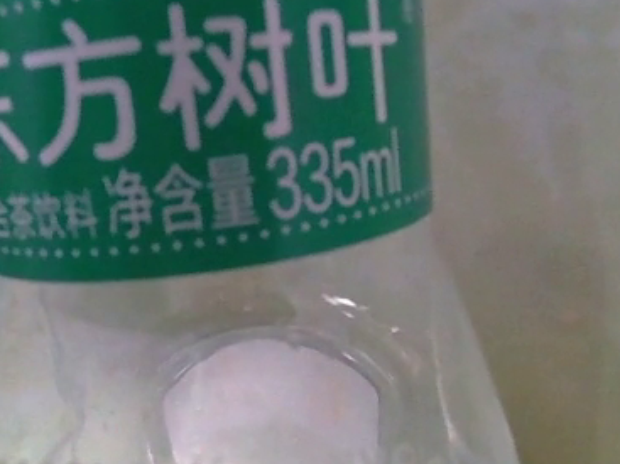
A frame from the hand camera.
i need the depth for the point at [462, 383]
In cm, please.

8.5 centimetres.

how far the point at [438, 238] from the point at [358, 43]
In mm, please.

31 millimetres.

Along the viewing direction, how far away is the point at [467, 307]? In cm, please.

8.9 centimetres.

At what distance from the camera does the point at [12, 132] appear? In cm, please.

6.2 centimetres.

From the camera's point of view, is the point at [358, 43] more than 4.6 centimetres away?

Yes.

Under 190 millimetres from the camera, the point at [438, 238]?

Yes.

